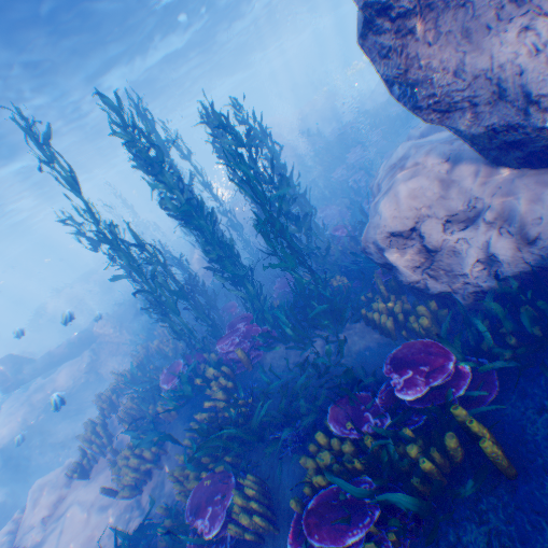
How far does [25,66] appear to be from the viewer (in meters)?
13.6

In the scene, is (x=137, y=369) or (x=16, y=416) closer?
(x=137, y=369)

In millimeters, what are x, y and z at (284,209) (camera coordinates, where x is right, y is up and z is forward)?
(256, 1720, 9194)

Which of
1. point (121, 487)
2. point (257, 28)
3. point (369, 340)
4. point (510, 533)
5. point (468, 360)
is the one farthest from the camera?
point (257, 28)

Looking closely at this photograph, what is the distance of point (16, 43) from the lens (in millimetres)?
11987

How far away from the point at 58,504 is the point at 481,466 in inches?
442

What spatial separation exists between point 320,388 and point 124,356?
14421mm

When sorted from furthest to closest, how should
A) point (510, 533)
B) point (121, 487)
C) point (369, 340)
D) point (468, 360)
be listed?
point (121, 487), point (369, 340), point (468, 360), point (510, 533)

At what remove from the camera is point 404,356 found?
5.12 m

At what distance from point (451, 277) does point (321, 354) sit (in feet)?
9.65

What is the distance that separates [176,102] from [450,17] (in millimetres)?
40258

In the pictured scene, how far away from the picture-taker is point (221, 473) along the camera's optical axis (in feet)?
21.3

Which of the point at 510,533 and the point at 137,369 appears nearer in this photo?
the point at 510,533

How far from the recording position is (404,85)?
224 inches

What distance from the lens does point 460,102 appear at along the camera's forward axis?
540 centimetres

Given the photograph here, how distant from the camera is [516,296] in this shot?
5460 mm

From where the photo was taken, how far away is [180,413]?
9.02 m

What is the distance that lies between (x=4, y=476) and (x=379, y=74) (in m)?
23.9

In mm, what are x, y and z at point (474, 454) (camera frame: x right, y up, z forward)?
(2395, -2181, 4360)

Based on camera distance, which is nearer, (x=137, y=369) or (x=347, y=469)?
(x=347, y=469)

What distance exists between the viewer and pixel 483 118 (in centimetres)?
532

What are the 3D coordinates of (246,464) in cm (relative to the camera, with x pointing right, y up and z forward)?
(-52, -341, 619)

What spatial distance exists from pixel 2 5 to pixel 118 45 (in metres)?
8.26
